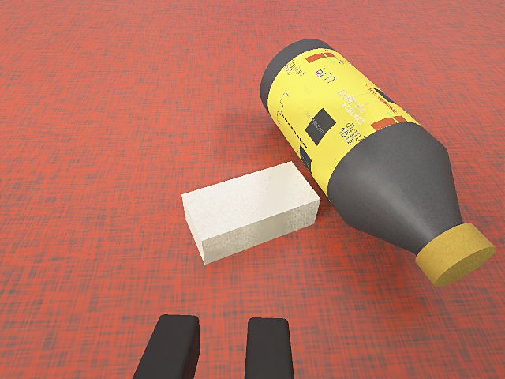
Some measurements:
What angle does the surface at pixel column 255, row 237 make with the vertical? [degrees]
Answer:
0
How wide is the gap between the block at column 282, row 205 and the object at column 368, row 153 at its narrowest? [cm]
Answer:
0.5
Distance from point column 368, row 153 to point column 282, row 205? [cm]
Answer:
5.1
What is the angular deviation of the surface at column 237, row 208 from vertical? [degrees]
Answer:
90
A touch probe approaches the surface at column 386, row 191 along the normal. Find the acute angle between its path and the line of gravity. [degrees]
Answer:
56
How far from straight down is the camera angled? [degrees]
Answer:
43
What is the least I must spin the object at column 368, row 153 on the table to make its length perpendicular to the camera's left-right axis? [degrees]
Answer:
23
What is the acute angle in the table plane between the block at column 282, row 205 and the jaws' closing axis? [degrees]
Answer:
27
